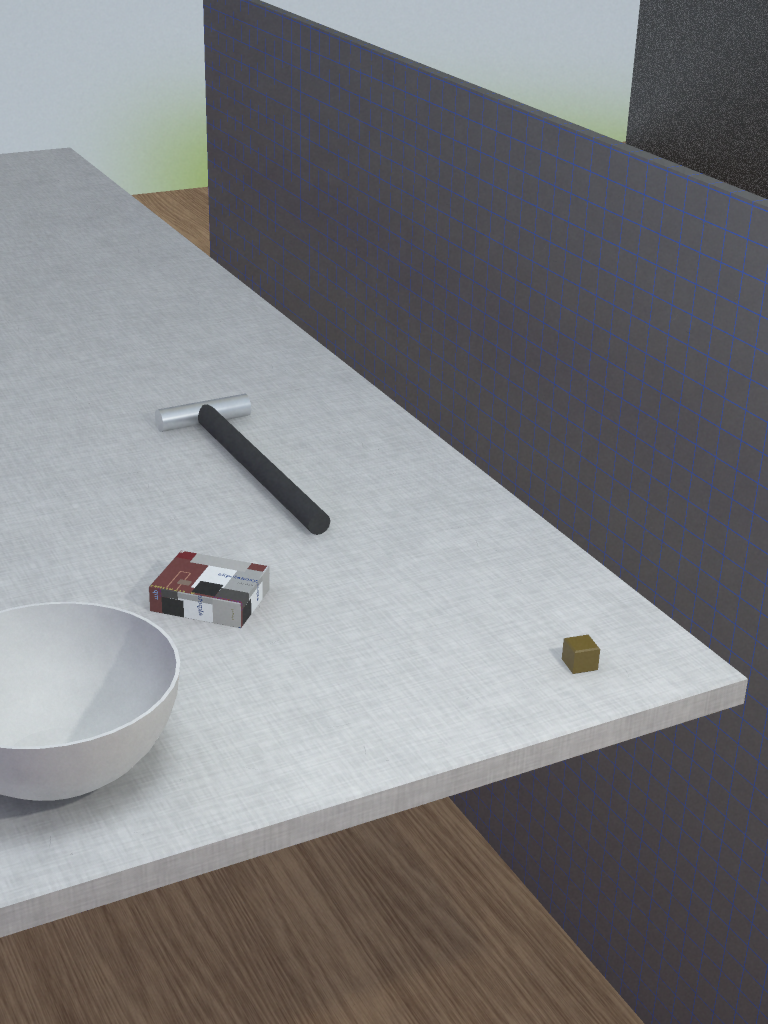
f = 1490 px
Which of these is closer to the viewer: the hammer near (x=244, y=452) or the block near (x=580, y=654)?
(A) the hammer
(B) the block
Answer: (B) the block
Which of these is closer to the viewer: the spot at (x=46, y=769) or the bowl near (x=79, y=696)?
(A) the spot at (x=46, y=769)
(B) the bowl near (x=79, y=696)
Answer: (A) the spot at (x=46, y=769)
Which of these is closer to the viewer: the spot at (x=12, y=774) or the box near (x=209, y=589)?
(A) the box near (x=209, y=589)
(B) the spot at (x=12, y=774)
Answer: (B) the spot at (x=12, y=774)
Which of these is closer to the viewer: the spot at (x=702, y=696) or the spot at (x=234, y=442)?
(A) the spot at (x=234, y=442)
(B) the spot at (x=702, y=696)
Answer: (B) the spot at (x=702, y=696)
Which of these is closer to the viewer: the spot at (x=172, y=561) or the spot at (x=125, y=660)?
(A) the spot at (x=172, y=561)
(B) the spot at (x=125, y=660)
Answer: (B) the spot at (x=125, y=660)
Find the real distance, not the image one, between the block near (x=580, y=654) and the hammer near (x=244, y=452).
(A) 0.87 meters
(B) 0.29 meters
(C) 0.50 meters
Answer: (C) 0.50 meters
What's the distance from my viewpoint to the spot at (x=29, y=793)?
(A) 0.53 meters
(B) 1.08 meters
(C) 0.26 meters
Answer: (B) 1.08 meters
